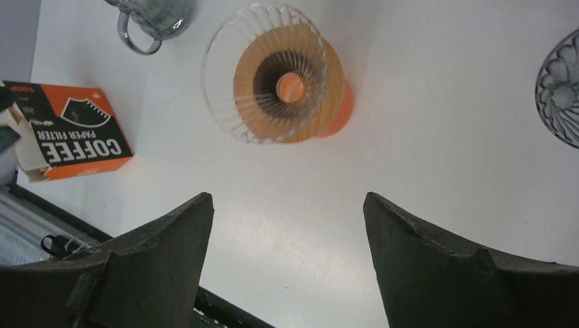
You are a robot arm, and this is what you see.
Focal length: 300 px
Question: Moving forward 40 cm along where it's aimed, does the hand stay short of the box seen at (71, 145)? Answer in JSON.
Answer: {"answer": false}

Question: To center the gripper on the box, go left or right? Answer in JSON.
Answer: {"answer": "left"}

